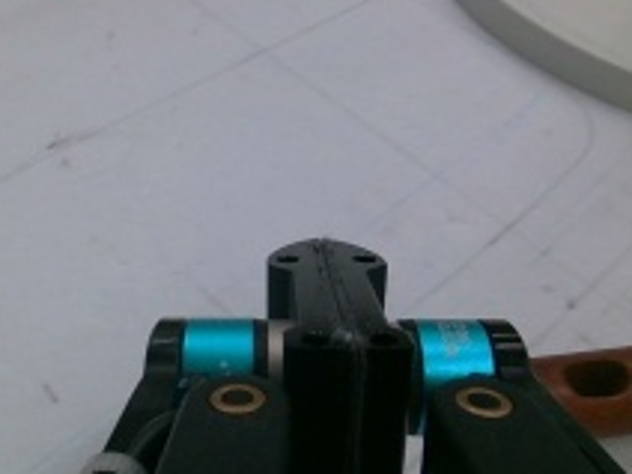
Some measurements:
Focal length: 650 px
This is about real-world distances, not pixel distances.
Distance (the point at (454, 242), the point at (210, 466)): 12.9 cm
range to the point at (278, 430): 6.5 cm
the point at (615, 392) vs the point at (210, 466) farther: the point at (615, 392)
camera range to the point at (582, 126): 21.5 cm
true distance the point at (582, 126) to the point at (317, 386): 17.0 cm
the point at (409, 40) depth (from camera): 23.5 cm
